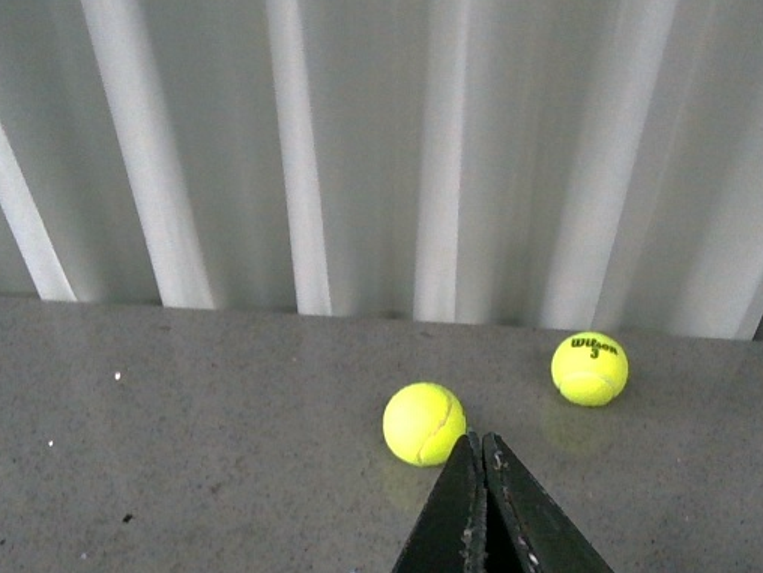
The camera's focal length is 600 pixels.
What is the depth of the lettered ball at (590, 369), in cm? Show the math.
Real size ≈ 6.8 cm
Opposite edges: (551, 369), (628, 369)
Size in pixels = 628 - 551 = 77 px
Depth = focal length · real size / size in pixels = 600 · 6.8 / 77 = 53.0 cm
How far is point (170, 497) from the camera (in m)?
0.456
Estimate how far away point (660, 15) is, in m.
0.481
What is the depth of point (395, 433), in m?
0.472
